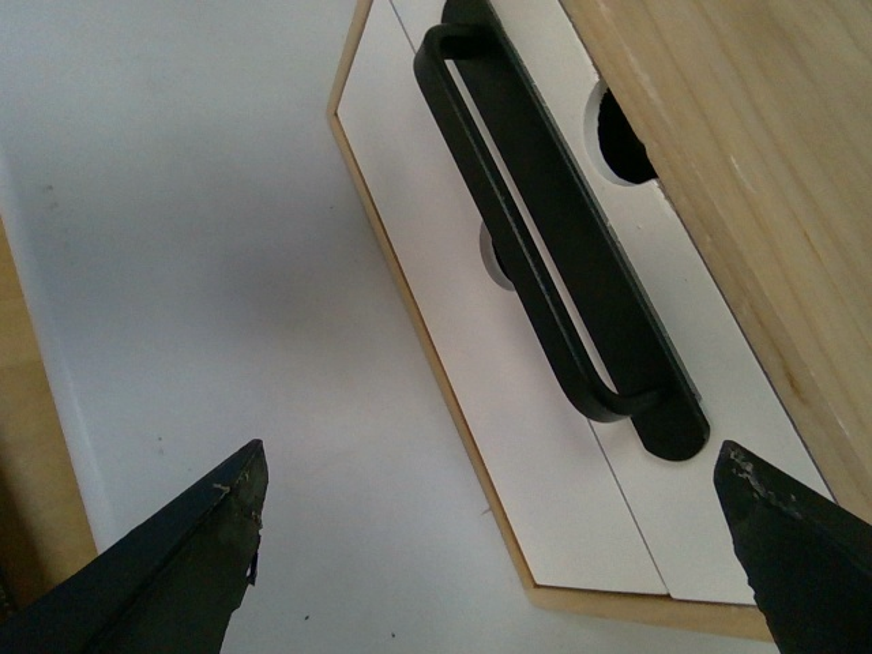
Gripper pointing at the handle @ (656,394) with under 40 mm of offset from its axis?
no

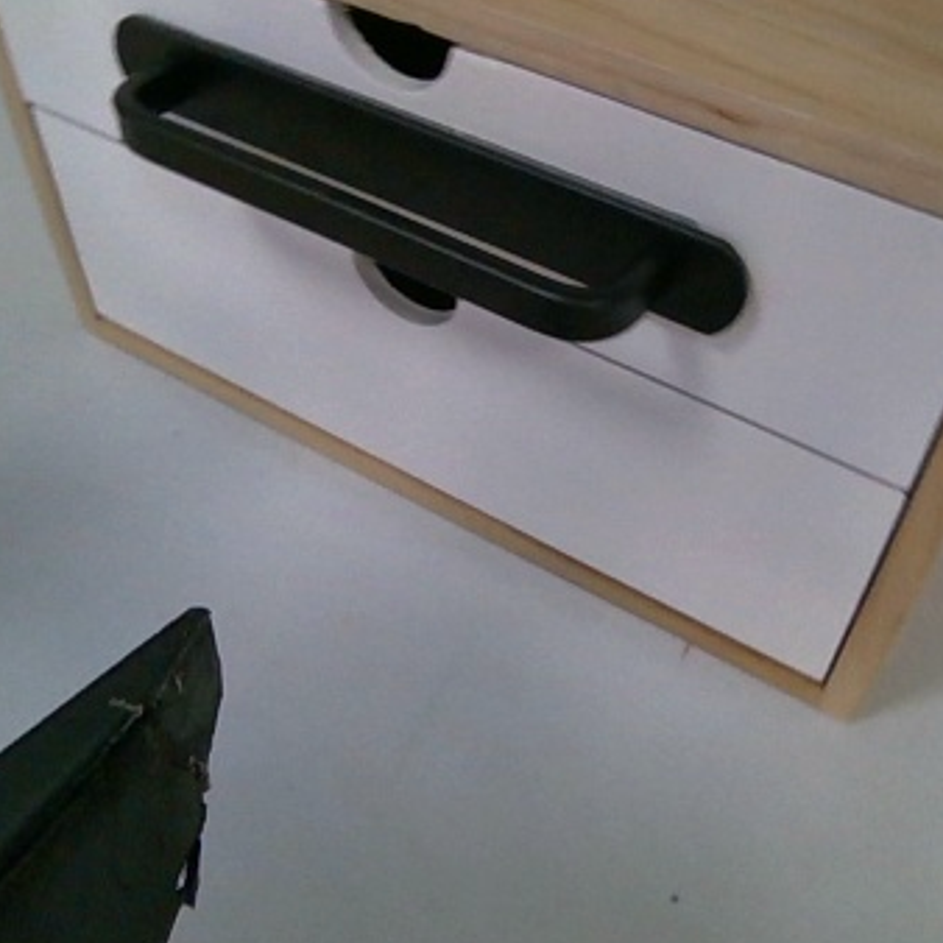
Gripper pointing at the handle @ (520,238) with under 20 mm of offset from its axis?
no

